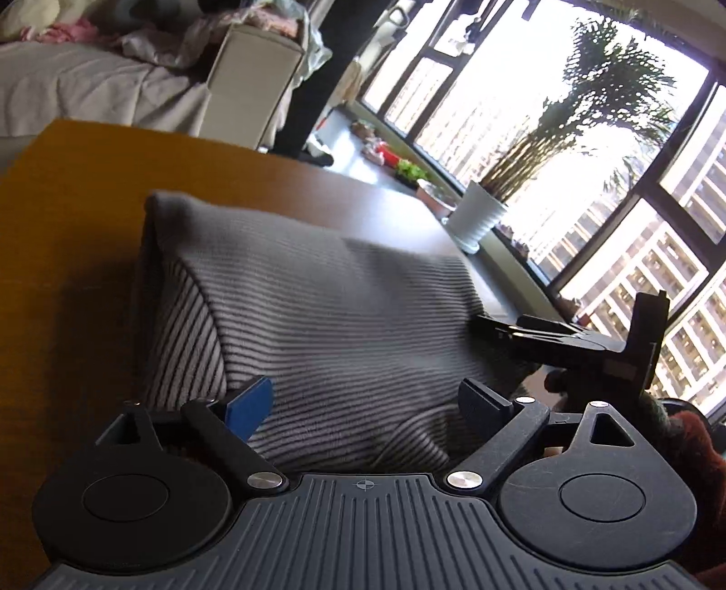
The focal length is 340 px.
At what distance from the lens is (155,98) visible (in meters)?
0.672

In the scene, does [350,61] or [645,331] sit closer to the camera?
[645,331]

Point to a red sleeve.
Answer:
(689, 449)

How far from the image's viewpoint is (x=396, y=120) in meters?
3.247

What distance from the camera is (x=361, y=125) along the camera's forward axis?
10.158ft

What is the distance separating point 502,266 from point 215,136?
1907mm

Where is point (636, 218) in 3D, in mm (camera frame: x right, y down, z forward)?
(1634, -491, 1505)

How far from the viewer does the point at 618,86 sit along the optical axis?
1297mm

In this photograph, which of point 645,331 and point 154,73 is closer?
point 645,331

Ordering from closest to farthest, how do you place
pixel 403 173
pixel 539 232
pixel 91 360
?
pixel 91 360 < pixel 539 232 < pixel 403 173

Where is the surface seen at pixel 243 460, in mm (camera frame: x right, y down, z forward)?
(-27, 37, 68)

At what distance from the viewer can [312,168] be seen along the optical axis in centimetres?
44.5

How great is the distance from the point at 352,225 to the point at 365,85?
13.635ft

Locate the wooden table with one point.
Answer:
[67, 204]

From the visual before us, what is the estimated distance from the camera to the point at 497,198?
195.1 centimetres

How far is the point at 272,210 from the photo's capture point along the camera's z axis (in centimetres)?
31.9

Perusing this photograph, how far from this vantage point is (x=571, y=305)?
183.0cm

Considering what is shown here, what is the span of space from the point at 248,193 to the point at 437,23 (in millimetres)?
3780

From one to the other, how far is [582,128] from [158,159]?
7.177ft
